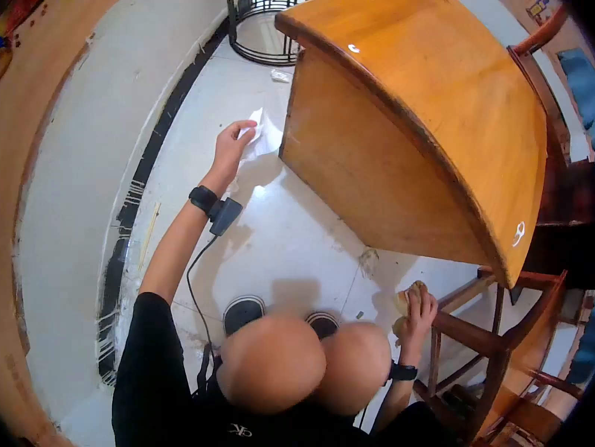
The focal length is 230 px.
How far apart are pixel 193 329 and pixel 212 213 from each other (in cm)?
43.9

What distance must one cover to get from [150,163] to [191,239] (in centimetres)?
40.5

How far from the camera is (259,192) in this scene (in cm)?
62.4

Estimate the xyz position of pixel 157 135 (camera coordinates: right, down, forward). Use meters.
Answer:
(-0.408, -0.255, 0.540)

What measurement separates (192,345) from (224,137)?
0.612 meters

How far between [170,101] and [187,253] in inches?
19.06

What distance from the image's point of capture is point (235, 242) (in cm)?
61.1

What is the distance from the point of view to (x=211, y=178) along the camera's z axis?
375 mm

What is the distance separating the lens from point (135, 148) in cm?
46.4

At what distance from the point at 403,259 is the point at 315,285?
0.967ft

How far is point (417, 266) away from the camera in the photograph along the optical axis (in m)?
0.686

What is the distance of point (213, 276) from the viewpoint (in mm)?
596

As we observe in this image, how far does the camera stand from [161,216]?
1.915 feet

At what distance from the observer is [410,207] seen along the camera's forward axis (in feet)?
0.997

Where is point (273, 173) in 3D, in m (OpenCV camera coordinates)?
(-0.067, -0.141, 0.632)

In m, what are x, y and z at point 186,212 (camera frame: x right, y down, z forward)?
(-0.181, -0.016, 0.343)

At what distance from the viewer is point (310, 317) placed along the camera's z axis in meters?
0.616
